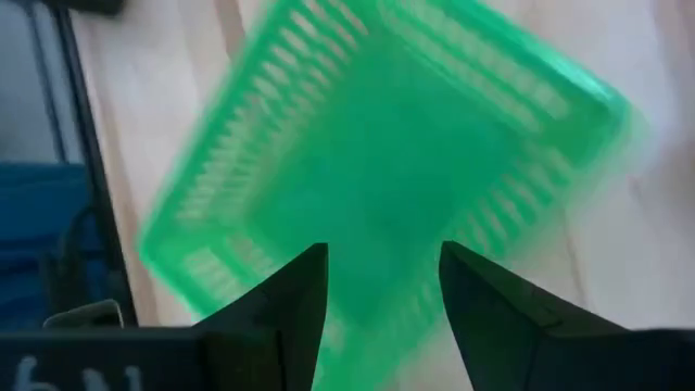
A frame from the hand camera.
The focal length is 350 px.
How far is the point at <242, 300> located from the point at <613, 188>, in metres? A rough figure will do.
Somewhere around 0.14 m.

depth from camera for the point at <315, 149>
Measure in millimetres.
Maybe 185 mm.

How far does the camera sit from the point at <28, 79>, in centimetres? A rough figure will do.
I'd estimate 27 cm.

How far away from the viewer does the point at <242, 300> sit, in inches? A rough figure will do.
Roughly 3 in from the viewpoint.

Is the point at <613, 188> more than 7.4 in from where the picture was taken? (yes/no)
No

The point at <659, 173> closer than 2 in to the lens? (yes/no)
No

